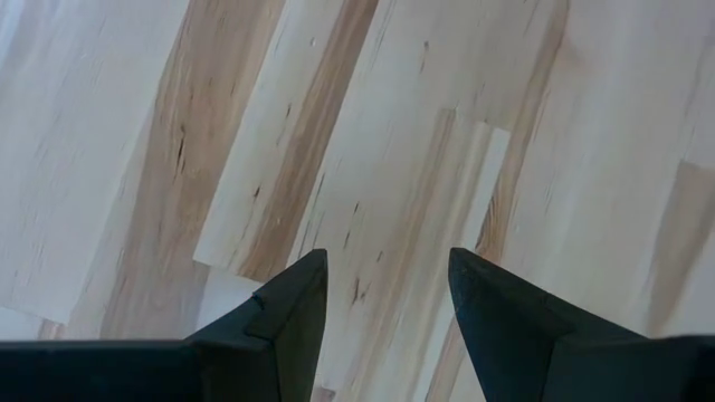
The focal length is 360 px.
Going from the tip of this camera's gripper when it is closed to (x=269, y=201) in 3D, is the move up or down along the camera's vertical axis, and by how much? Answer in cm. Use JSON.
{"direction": "up", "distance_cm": 2.0}

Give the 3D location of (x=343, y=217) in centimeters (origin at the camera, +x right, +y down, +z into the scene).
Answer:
(-0.8, 0.6, 18.0)

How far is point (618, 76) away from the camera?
0.192 metres

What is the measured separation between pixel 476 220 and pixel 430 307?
0.164 ft

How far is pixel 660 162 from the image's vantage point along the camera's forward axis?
19.3 cm

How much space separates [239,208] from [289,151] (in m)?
0.037

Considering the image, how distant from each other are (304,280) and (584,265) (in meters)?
0.169

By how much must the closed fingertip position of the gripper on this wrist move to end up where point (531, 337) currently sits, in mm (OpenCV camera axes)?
(21, 5, -44)

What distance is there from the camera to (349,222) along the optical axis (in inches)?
7.08

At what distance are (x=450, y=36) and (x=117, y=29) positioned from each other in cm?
16.4

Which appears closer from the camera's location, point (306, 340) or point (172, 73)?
point (306, 340)

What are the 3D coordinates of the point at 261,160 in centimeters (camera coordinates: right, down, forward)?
(-4.8, -2.2, 17.7)

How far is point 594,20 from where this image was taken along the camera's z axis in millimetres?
192

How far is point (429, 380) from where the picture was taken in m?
0.182

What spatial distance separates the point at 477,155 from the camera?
185 mm

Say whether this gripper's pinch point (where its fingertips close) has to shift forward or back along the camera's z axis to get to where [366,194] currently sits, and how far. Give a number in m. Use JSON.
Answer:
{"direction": "forward", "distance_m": 0.071}

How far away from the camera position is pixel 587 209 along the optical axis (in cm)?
18.9

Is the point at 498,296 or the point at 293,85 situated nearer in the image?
the point at 498,296

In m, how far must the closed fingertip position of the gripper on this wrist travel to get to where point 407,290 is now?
0.077

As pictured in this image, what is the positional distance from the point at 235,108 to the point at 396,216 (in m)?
0.095

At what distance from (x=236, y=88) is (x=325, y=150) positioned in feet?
0.174

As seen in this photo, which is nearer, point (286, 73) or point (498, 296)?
point (498, 296)

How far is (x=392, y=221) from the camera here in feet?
0.596

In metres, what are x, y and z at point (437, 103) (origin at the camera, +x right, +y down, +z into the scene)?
(0.039, -0.052, 0.184)

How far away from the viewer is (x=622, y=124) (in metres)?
0.192
